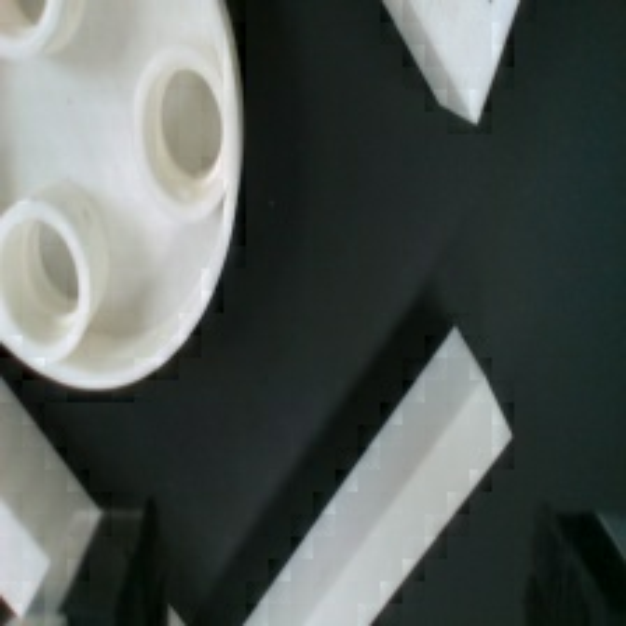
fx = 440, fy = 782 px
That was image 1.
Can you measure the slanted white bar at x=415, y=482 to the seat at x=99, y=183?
13.8cm
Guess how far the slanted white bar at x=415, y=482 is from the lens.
17.8cm
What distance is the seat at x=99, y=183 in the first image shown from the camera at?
16.6cm
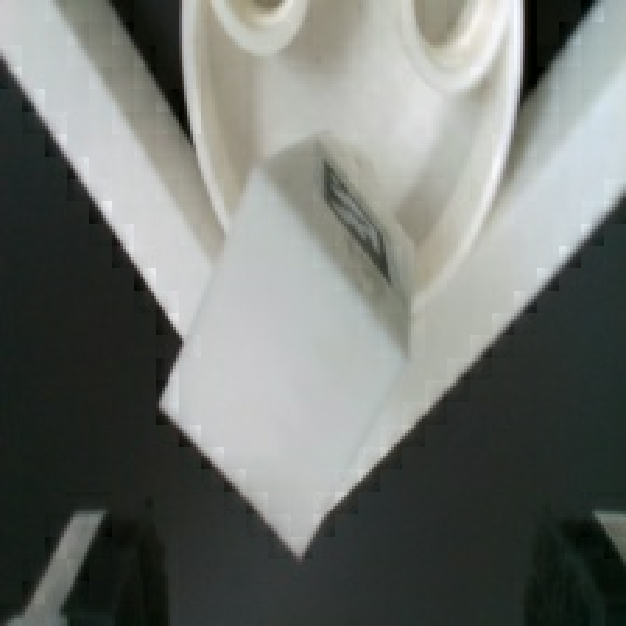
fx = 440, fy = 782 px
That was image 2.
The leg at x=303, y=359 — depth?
8.4cm
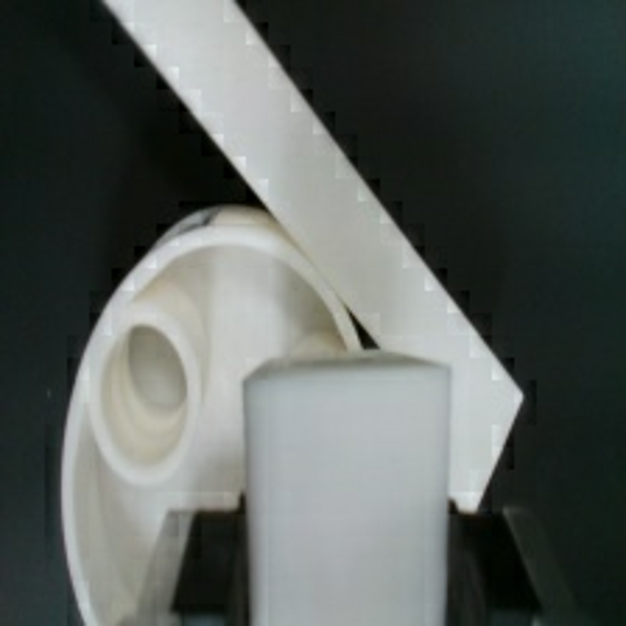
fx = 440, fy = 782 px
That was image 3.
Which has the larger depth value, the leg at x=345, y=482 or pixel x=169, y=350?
pixel x=169, y=350
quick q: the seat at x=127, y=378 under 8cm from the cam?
no
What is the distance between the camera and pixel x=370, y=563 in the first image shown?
18.3cm
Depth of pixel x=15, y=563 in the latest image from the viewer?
16.6cm
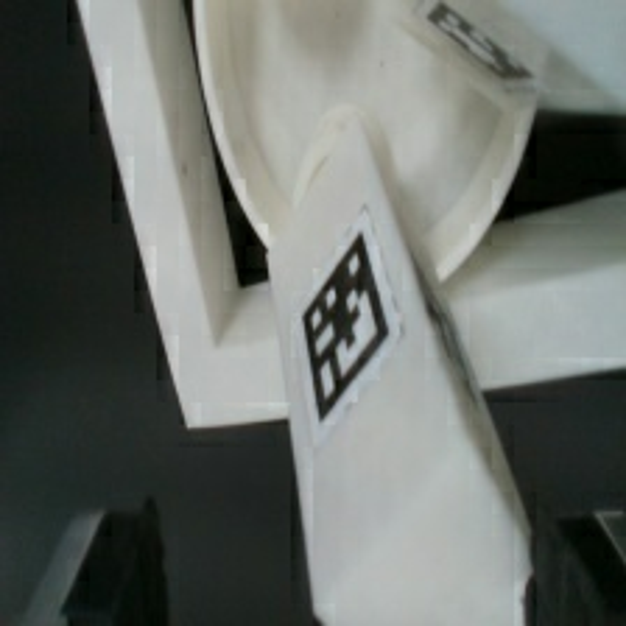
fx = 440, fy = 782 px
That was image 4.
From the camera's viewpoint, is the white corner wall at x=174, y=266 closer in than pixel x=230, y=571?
yes
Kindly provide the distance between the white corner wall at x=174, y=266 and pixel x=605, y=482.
18.2cm
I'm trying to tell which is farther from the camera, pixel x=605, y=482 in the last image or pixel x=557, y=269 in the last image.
pixel x=605, y=482 in the last image
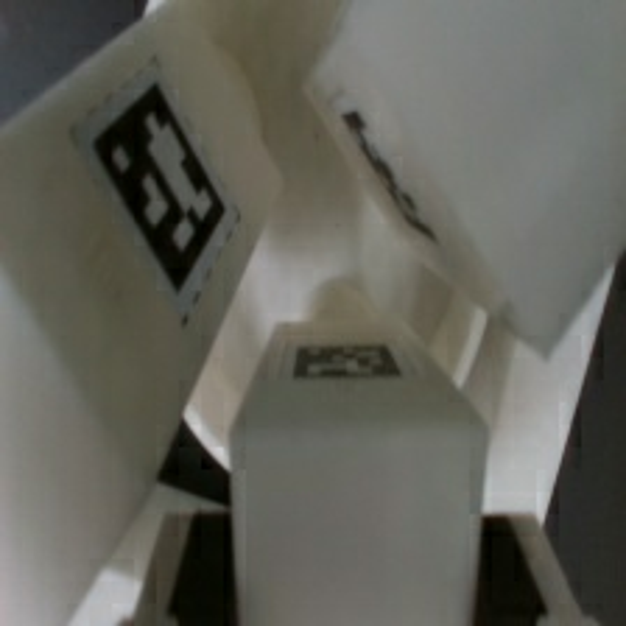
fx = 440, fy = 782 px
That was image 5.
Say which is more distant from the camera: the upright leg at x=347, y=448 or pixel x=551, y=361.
pixel x=551, y=361
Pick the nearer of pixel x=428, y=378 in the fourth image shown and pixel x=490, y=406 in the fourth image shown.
pixel x=428, y=378 in the fourth image shown
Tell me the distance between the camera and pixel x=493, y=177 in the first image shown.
18.8cm
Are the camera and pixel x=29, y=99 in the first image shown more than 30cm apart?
no
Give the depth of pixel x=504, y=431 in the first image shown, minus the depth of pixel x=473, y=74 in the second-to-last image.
6.5cm
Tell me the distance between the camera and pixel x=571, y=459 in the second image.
20.5cm
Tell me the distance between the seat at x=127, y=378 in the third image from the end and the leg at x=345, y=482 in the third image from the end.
9.7cm
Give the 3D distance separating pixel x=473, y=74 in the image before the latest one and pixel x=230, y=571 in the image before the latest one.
19.0cm
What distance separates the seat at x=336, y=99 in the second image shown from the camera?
15.5cm
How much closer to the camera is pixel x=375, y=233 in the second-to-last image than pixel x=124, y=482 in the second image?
11.4cm
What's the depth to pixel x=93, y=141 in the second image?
14.2cm
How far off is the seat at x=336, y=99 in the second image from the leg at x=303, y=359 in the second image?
8.6cm
